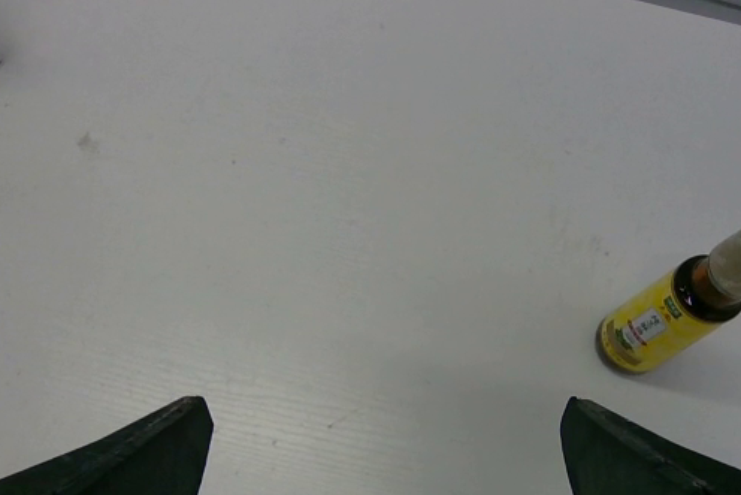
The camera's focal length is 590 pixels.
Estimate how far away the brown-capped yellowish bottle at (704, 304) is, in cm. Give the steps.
Real size ≈ 3.5 cm
Edge pixels: (680, 266), (718, 326)
Size in pixels = √((718 − 680)² + (326 − 266)²) = 71 px
Depth = focal length × real size / size in pixels = 590 × 3.5 / 71 = 29.1 cm
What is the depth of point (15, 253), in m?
0.39
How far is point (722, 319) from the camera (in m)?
0.29
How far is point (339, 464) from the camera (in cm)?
35.8
